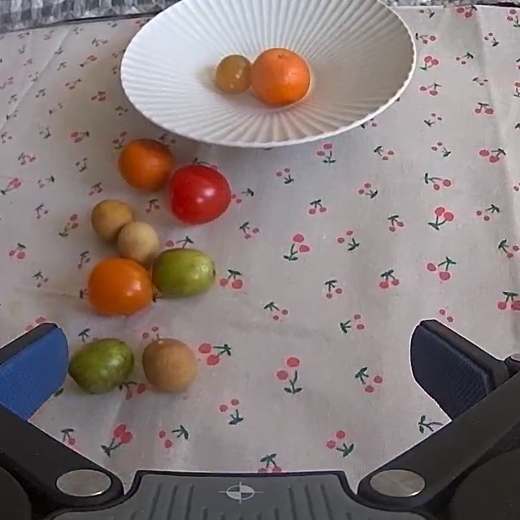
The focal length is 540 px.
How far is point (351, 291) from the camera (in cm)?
28.4
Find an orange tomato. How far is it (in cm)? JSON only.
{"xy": [147, 160], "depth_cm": 34.3}
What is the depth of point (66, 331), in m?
0.295
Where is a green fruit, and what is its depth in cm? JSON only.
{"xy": [103, 364], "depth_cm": 25.8}
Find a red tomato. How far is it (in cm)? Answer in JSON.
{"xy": [199, 192], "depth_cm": 32.1}
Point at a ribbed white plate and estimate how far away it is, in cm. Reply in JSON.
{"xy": [358, 50], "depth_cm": 39.5}
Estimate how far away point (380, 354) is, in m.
0.255
